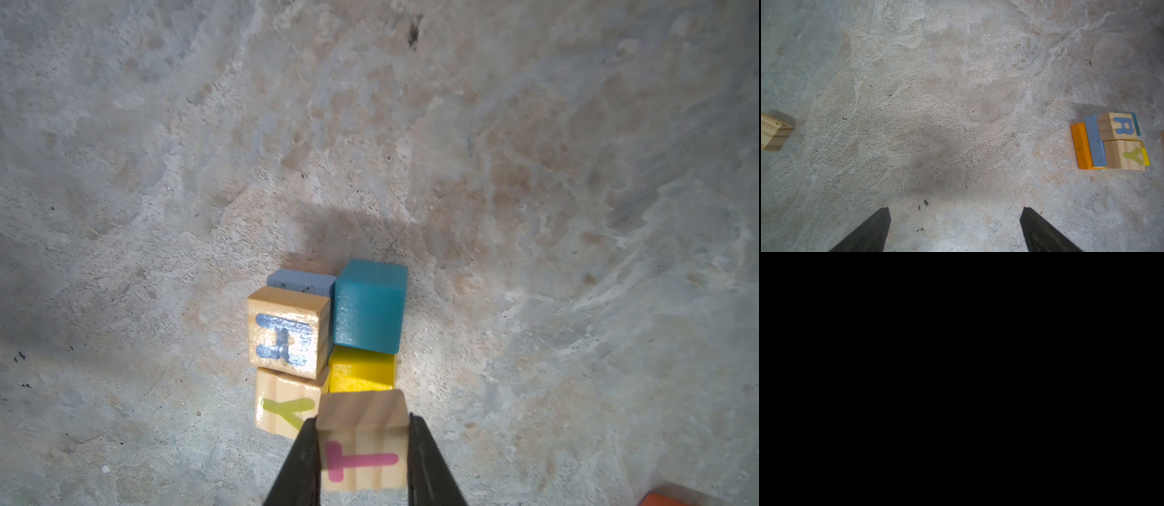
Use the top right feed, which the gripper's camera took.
What is the distance between the camera and the point at 848,84, in centimetres? Number only. 18.0
Let me know the depth of the point at 865,41. In centimetres, please. Number only. 19.5
From the camera, how far is the point at 964,158, in centimetres? Number only. 17.8
How far off is the point at 848,84 from the point at 1061,28, in centimetres? Number only. 33.8
